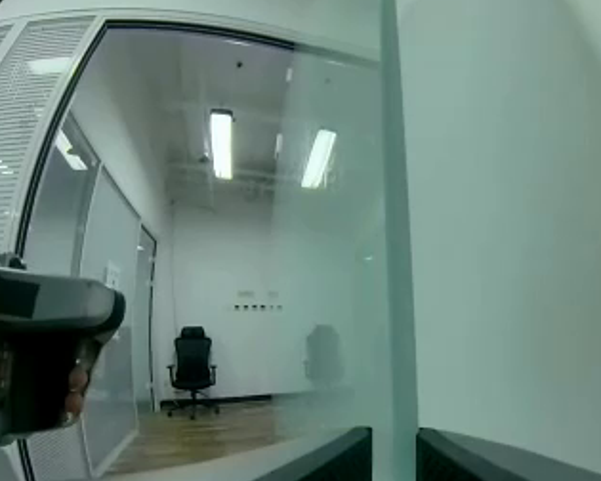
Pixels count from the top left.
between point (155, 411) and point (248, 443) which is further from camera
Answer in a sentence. Of point (155, 411) and point (248, 443), the more remote from the camera is point (155, 411).
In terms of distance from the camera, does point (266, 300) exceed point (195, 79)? Yes.
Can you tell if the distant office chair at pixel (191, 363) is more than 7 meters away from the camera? No.
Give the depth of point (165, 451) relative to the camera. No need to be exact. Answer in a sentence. In this image, the depth of point (165, 451) is roughly 2.1 meters.
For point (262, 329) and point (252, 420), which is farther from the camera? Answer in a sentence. Seen from the camera, of point (262, 329) and point (252, 420) the further one is point (262, 329).
